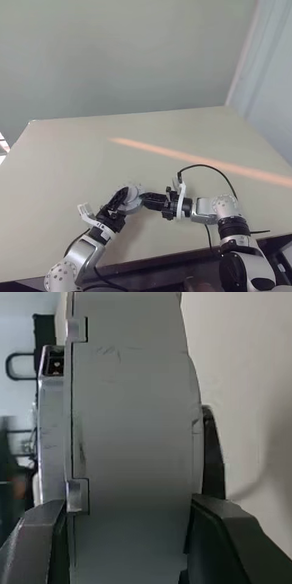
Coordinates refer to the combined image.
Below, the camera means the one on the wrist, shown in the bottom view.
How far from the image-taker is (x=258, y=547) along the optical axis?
0.249ft

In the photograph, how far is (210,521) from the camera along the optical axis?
82mm

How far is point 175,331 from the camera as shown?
102mm

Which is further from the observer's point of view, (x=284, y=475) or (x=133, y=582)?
(x=284, y=475)

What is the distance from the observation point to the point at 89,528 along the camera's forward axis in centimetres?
8.9

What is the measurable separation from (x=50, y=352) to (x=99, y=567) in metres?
0.058

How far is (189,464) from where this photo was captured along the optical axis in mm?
91

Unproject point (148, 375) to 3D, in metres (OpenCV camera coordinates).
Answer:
(0.000, -0.013, 0.095)

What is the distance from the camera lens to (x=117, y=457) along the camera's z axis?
8.9 centimetres

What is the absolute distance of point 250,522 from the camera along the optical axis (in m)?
0.082

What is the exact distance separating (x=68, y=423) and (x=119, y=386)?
1.4 cm

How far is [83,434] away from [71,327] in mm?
27

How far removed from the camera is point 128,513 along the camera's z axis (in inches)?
3.56

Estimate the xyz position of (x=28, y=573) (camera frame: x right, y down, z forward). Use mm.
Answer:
(-18, 21, 65)

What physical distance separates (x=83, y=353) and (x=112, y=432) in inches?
0.74

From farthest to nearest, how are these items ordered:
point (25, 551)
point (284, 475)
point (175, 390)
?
point (284, 475) → point (175, 390) → point (25, 551)

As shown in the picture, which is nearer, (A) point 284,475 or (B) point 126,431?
(B) point 126,431
